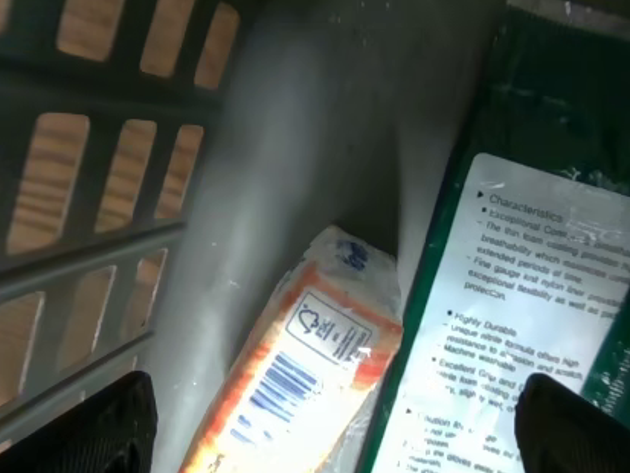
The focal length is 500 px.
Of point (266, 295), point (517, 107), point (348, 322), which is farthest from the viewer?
point (266, 295)

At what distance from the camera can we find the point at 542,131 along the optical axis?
0.134 metres

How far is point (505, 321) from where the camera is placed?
0.144 meters

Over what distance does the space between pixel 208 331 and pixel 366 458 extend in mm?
65

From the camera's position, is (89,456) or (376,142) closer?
(89,456)

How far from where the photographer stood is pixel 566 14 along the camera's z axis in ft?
0.425

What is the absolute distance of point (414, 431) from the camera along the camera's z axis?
154 mm

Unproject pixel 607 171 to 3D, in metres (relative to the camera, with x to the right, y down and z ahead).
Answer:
(0.080, -0.018, 0.132)

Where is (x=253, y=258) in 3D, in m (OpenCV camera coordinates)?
(-0.018, 0.007, 0.152)

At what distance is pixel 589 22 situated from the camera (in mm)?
129

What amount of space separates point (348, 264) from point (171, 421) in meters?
0.087

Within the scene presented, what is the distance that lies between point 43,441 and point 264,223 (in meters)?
0.091

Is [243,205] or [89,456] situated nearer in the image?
[89,456]

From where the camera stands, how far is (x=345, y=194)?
0.148 metres

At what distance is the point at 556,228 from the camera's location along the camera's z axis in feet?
0.449

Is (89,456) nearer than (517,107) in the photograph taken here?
Yes

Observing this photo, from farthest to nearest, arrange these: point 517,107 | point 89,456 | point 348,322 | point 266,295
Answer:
point 266,295 > point 517,107 > point 348,322 > point 89,456

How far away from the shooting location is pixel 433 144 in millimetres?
142

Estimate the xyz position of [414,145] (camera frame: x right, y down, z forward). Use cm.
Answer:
(2.9, -2.6, 14.3)

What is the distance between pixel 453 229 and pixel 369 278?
33mm

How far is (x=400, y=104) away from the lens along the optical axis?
0.141 meters

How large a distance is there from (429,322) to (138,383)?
87mm

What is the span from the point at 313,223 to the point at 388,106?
0.041 meters
